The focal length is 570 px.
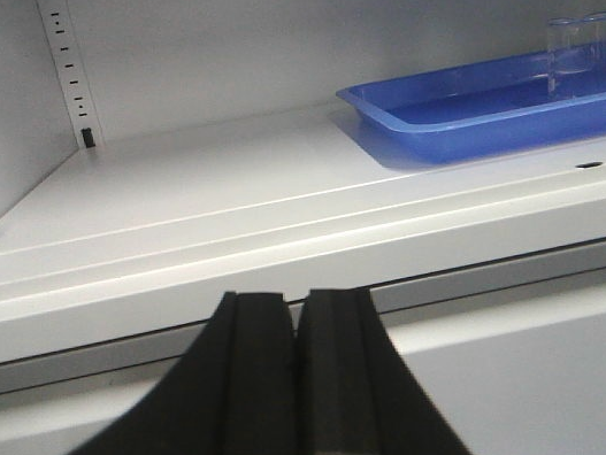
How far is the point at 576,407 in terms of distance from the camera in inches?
13.93

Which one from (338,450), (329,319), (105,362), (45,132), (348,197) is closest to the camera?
(338,450)

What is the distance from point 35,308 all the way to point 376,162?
0.824 feet

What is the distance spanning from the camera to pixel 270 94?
2.325 feet

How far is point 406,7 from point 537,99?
9.47 inches

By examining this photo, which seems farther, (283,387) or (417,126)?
(417,126)

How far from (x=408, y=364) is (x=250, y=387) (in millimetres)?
261

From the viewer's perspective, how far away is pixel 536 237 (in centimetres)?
32.2

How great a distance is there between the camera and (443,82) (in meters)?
0.609

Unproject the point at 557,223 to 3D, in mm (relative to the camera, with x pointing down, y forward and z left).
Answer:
(-3, 321, -141)

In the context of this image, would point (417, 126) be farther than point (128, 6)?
No

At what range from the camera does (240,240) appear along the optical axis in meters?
0.325

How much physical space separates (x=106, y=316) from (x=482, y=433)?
22.8 cm

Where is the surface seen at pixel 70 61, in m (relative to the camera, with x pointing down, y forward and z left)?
(-0.195, 0.656, 0.273)

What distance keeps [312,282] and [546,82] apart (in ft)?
1.381

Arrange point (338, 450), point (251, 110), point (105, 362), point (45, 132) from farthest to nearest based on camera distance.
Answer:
1. point (251, 110)
2. point (45, 132)
3. point (105, 362)
4. point (338, 450)

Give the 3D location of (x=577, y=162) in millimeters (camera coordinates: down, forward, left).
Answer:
(-41, 355, -170)

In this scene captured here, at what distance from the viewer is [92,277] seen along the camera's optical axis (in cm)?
31.8

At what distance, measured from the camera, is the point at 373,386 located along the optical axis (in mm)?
86

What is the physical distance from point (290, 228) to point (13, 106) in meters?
0.339

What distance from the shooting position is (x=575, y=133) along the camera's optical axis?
15.77 inches

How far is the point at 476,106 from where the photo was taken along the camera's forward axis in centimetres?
55.3
